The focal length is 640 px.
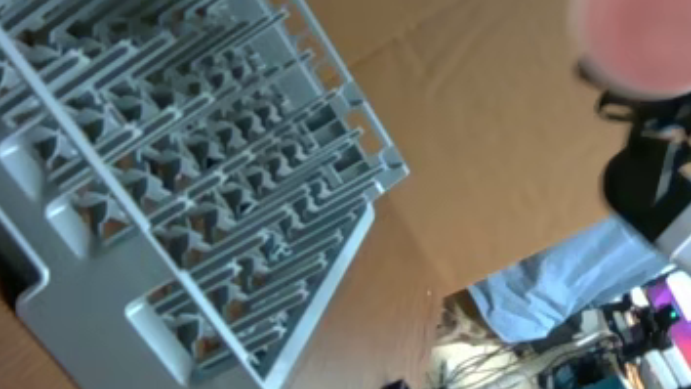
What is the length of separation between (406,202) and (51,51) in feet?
2.027

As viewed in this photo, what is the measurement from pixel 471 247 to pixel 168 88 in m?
0.588

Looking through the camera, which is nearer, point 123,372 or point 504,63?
point 123,372

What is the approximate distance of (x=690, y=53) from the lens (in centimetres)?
23.3

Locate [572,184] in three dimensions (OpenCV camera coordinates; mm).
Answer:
(358, -16, 958)

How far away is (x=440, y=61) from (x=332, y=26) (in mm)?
166

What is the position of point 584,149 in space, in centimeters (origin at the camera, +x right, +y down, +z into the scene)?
(36.7, -7.0, 93.3)

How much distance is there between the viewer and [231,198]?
624mm

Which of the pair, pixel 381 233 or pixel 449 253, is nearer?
pixel 381 233

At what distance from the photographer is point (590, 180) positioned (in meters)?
0.949

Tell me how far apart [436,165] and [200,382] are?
65.7 cm

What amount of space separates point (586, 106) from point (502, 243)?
26.1 cm

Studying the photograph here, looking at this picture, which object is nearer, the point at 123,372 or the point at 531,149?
the point at 123,372

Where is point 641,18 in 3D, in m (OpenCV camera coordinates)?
(0.118, -0.071, 0.239)

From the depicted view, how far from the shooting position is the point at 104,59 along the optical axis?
1.449 ft

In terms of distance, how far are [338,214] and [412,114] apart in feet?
1.059

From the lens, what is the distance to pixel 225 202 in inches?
24.63

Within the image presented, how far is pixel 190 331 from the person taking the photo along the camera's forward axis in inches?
16.02

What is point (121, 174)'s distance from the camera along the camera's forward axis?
1.685ft

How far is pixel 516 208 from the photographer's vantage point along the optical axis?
992mm

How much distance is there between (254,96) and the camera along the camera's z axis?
77.0 cm

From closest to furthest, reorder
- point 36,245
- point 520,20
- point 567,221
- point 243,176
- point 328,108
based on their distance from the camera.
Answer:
point 36,245 < point 243,176 < point 328,108 < point 520,20 < point 567,221

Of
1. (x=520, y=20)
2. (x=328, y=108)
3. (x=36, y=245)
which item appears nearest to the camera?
(x=36, y=245)
